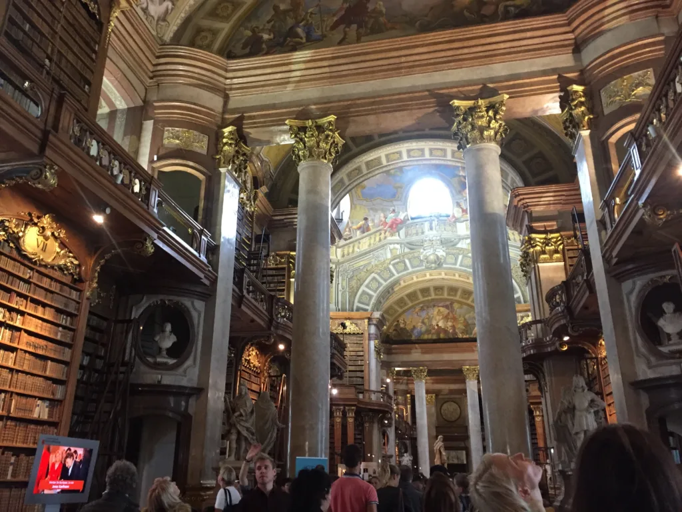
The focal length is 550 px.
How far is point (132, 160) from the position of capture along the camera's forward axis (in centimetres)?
749

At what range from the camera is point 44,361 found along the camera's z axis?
22.4 feet

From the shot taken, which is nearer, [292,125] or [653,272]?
[653,272]

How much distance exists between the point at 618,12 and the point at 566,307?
5650 millimetres

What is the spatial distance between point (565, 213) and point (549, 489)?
7.53 meters

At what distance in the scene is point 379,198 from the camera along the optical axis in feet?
76.3

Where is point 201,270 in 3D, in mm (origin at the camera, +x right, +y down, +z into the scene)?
(-2321, 238, 9141)

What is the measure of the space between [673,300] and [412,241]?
15869mm

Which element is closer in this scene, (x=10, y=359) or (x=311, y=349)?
(x=10, y=359)

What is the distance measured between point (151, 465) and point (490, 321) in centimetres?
606

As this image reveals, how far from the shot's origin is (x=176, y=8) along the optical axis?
1100 cm

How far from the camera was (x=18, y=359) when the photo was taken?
6.37m

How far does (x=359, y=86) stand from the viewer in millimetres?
10875

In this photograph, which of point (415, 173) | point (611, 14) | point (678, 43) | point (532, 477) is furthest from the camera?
point (415, 173)

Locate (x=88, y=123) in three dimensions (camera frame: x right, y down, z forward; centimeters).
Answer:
(-296, -156, 645)

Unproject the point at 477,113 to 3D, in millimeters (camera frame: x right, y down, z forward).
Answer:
(2508, -2606, 10070)

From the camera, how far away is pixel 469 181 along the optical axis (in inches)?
384

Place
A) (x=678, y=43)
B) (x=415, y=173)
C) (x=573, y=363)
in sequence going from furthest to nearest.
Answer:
(x=415, y=173) > (x=573, y=363) > (x=678, y=43)

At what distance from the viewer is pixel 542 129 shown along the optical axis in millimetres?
14523

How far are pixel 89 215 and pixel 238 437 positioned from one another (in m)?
4.79

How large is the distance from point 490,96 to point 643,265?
13.7 ft

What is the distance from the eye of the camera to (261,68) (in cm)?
1129

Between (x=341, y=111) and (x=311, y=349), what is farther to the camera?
(x=341, y=111)
